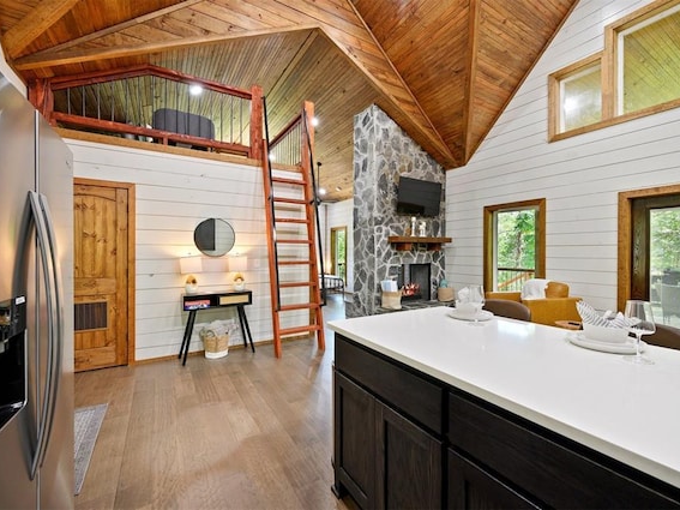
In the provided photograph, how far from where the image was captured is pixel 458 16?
149 inches

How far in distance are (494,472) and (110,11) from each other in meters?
4.29

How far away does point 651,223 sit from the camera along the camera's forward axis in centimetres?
357

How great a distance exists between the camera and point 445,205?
235 inches

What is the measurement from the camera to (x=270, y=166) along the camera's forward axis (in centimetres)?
440

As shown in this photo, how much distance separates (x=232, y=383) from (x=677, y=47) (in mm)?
6036

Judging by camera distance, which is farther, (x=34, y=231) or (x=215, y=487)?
(x=215, y=487)

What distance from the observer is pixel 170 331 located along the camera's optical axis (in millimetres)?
3985

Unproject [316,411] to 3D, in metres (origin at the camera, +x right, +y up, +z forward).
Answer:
(-0.20, -1.30, 2.70)

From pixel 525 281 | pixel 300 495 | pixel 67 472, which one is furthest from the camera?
pixel 525 281

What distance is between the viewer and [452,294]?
18.5ft

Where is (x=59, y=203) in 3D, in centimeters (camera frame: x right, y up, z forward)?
(-115, 21, 134)

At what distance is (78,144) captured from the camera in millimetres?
3565

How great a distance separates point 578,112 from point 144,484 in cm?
584

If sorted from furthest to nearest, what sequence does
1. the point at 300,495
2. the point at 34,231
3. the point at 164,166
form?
the point at 164,166 > the point at 300,495 > the point at 34,231

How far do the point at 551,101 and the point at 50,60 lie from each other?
18.7 feet

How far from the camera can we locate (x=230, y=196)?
4364 mm

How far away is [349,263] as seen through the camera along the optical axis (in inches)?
408

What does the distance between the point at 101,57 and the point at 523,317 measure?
4.30 meters

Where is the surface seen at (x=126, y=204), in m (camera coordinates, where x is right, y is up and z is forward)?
(-2.45, 0.58, 3.77)

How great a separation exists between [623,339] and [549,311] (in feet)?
9.37

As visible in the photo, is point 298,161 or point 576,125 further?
point 298,161

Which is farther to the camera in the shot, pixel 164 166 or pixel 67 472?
pixel 164 166
